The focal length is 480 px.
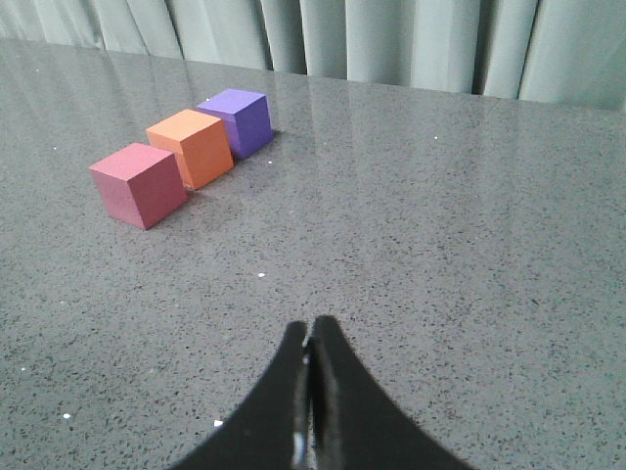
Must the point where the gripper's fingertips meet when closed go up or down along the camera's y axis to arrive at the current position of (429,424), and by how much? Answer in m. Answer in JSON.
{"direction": "down", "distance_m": 0.087}

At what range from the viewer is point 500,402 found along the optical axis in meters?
0.294

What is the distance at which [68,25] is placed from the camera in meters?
1.063

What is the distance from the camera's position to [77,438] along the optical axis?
0.305 meters

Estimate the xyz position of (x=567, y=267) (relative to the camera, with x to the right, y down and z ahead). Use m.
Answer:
(0.201, 0.034, 0.379)

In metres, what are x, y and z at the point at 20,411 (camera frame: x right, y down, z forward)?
(-0.194, 0.126, 0.325)

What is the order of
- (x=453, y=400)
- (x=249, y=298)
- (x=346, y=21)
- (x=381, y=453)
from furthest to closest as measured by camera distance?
1. (x=346, y=21)
2. (x=249, y=298)
3. (x=453, y=400)
4. (x=381, y=453)

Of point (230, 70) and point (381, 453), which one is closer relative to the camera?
point (381, 453)

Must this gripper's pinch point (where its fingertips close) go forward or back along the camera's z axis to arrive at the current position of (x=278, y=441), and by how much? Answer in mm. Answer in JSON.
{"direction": "back", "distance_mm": 50}

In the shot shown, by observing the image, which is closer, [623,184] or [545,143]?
[623,184]

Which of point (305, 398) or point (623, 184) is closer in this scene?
point (305, 398)

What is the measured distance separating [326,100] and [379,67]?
0.110m

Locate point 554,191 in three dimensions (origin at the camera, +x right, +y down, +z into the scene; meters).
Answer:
(0.233, -0.031, 0.463)

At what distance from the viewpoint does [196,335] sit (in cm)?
36.2

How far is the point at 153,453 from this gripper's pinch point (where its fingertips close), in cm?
22.6

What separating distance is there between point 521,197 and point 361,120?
0.243 m

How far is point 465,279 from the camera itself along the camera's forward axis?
1.249 feet

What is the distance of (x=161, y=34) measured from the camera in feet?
3.059

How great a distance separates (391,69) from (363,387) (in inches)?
28.67

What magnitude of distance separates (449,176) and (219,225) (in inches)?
9.50

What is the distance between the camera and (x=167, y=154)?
1.577 feet

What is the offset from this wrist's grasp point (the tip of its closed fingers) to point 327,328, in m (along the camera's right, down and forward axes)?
(0.001, -0.009, -0.009)

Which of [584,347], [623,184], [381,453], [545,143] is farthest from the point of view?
[545,143]

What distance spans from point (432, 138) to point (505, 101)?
13.7 centimetres

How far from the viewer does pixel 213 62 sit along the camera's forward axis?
906 mm

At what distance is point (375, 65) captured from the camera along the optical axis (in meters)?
0.739

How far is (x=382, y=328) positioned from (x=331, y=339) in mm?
259
